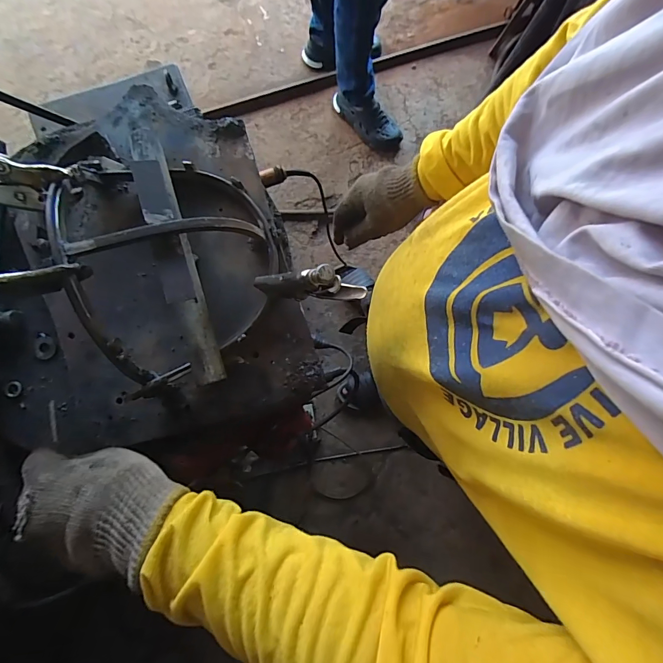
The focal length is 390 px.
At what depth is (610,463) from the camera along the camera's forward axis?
0.15m

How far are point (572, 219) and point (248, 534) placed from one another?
0.28 meters

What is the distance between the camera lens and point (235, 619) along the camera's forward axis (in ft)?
0.81

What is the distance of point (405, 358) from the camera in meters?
0.31

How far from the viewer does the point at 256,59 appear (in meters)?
1.43

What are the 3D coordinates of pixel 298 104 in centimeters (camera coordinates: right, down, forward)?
(-11.8, -81.1, 139.4)

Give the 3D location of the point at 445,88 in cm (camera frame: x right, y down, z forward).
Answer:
(41.5, -89.0, 142.7)

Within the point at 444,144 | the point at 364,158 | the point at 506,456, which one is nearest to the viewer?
the point at 506,456

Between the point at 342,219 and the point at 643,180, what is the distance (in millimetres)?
401

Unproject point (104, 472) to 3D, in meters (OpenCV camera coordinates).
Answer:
(-0.169, 0.105, 0.290)

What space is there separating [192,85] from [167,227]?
4.380 ft

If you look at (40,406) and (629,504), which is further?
(40,406)

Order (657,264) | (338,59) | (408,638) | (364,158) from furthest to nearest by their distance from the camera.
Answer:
(364,158) > (338,59) > (408,638) > (657,264)

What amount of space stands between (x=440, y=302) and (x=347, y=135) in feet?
4.23

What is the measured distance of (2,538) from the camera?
43.8 cm

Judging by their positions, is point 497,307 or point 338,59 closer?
point 497,307

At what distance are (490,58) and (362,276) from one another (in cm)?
97.1

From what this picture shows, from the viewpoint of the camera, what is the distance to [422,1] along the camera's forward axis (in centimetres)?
146.6

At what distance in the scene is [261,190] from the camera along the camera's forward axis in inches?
18.59

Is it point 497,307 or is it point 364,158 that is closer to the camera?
point 497,307

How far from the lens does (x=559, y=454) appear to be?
0.18 metres

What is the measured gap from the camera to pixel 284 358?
1.467ft

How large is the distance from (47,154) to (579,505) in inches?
23.97
